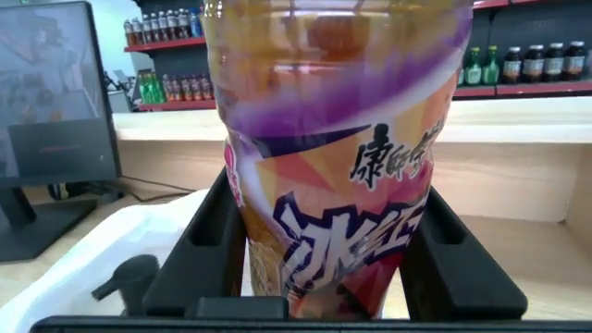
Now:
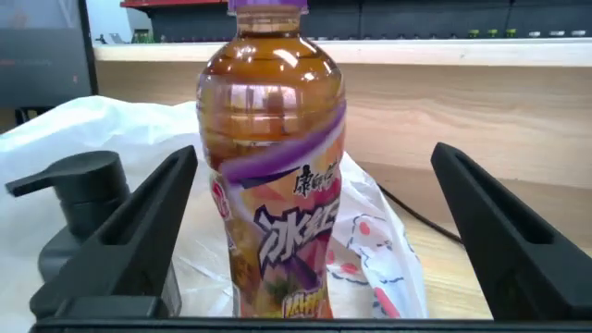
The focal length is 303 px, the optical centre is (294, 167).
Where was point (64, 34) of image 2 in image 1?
[92, 123]
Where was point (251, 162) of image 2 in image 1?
moved
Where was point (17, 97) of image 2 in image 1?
[55, 176]
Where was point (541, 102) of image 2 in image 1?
[487, 152]
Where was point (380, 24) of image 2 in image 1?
hidden
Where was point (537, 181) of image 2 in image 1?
[495, 216]
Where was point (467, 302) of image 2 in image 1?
out of view
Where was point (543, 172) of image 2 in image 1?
[499, 208]
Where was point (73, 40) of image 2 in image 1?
[99, 127]
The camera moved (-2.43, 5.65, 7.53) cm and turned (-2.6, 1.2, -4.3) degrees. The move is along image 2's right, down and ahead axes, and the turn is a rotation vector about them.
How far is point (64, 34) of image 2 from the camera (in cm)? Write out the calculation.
Same point in image 1: (92, 123)
Lens distortion: small
With the camera's turn undone = (92, 123) rotated by (2.6, -1.2, 4.3) degrees = (85, 92)
Disparity in y = 92 − 34 = 58 px
Pixels from centre = 92 − 167 = -75 px
Depth = (focal length × move down − pixels from centre × move ahead) ÷ disparity = (303 × 5.65 − (-75) × 7.53) ÷ 58 = (1711.95 − (-564.75)) ÷ 58 = 2276.7 ÷ 58 = 39.3 cm
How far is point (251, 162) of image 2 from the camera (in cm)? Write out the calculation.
Same point in image 1: it moved, so can't triangulate
Estimated depth ≈ 9.6 cm
